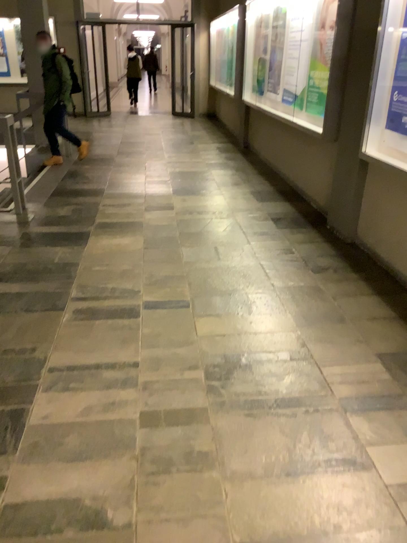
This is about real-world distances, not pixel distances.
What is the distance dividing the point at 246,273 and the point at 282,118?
2437 millimetres

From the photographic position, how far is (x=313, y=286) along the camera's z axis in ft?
10.0

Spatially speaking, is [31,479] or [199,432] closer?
[31,479]

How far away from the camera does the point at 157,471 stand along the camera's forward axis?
165 centimetres

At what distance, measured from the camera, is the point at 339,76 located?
3723 mm

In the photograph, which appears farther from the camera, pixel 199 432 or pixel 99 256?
pixel 99 256

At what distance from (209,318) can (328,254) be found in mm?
1382

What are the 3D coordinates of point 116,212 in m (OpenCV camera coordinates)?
(-0.83, -0.52, 4.36)

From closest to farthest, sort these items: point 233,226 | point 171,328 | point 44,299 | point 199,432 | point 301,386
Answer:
point 199,432 < point 301,386 < point 171,328 < point 44,299 < point 233,226

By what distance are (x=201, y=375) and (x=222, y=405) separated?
0.74ft

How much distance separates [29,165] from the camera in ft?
15.4

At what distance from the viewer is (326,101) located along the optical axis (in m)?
3.93

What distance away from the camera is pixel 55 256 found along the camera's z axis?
343cm

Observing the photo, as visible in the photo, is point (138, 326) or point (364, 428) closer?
point (364, 428)

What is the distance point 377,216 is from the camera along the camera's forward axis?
3391 millimetres

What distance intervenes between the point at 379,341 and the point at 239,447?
112cm

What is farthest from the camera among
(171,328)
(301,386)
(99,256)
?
(99,256)

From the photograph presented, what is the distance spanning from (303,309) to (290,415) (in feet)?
3.13

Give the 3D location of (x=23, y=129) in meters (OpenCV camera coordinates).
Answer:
(-1.72, -1.30, 4.31)

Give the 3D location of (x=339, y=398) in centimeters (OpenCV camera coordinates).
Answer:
(62, 60, 204)

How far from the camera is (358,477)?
1651mm

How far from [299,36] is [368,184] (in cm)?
209

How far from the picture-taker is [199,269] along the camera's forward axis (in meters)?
3.24
